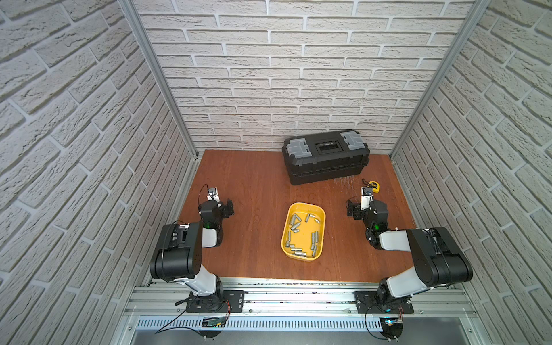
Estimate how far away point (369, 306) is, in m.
0.743
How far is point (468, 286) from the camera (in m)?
0.770
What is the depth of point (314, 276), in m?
0.819
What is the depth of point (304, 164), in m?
0.966
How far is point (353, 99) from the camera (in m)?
1.006
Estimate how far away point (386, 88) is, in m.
0.958
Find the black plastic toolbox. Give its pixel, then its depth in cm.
(313, 159), 97.4 cm
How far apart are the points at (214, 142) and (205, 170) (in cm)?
17.4
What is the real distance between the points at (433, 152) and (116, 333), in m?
1.409
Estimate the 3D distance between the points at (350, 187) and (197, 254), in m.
0.827
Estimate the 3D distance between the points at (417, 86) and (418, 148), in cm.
29.6
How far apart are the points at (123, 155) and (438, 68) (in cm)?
126.8
